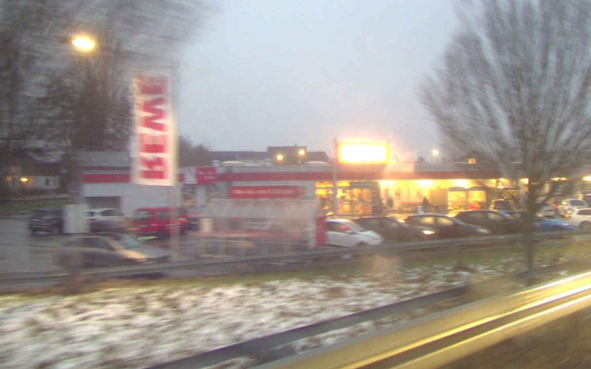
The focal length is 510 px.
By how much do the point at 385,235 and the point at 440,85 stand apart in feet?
42.4

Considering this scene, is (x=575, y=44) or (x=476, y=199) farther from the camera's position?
(x=476, y=199)

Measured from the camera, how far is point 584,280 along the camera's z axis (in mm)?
17735

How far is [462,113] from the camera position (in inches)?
553

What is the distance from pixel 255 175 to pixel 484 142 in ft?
114

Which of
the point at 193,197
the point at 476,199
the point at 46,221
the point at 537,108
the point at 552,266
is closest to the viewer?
the point at 537,108

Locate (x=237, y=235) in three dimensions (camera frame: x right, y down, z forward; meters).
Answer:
(-2.57, 2.13, 22.18)

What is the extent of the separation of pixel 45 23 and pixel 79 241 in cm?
1447

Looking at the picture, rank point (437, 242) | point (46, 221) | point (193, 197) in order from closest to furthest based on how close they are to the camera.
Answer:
point (437, 242) → point (46, 221) → point (193, 197)

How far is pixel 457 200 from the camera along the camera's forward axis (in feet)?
190

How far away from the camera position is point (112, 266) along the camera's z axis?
1620 cm

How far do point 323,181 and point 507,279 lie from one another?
3387 centimetres

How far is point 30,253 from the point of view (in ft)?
73.9

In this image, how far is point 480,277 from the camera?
1831cm

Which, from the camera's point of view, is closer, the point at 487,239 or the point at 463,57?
the point at 463,57

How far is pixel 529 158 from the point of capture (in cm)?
1225

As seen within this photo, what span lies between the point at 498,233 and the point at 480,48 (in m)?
15.0

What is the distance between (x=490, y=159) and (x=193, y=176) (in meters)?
34.7

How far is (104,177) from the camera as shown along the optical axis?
137 feet

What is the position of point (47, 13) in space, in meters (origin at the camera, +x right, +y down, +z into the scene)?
(-1.44, -0.96, 2.79)

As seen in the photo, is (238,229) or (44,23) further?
(238,229)

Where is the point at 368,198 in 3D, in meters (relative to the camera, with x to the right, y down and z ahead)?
(7.04, 1.35, 51.84)

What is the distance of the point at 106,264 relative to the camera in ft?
58.6
